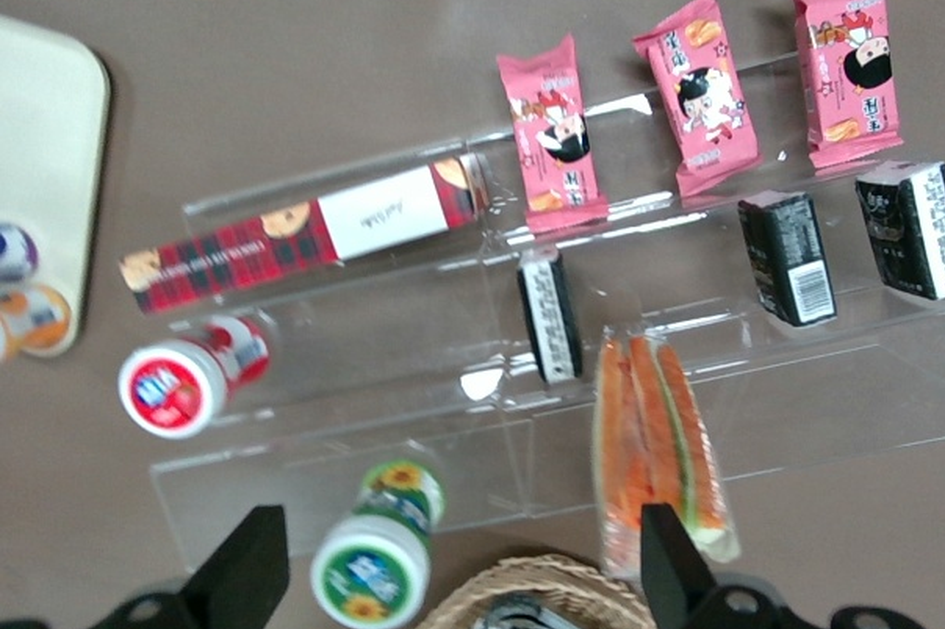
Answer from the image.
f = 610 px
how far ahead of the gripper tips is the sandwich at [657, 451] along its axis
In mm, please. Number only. 120
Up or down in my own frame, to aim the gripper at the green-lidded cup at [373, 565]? down
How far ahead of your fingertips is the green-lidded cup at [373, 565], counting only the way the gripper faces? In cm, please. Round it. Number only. 12
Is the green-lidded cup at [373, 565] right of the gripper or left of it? left
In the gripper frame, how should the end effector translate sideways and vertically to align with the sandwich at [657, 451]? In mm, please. right 78 / down 31
